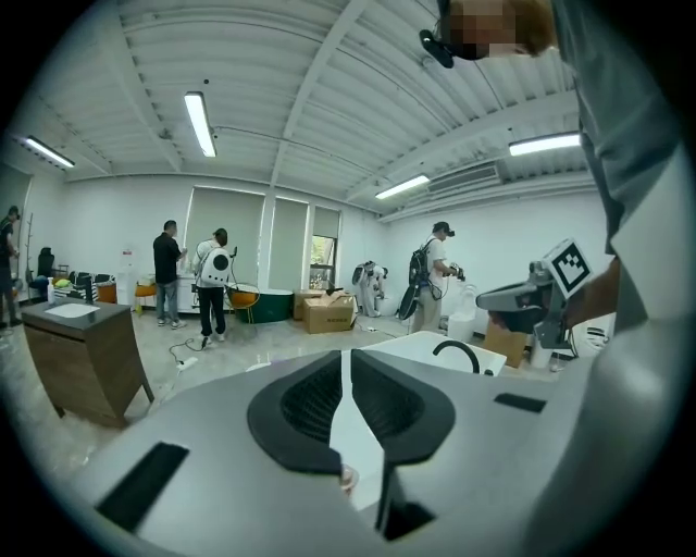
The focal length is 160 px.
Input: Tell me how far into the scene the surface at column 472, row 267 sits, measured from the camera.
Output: Around 9.0 ft.
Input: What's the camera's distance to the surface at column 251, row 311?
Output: Around 8.1 ft.
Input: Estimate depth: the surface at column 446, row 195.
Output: Around 9.0 ft.
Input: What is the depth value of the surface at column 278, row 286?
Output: Around 11.2 ft.
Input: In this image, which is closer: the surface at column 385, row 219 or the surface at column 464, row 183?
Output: The surface at column 464, row 183.
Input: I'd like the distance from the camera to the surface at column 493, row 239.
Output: Around 7.9 ft.
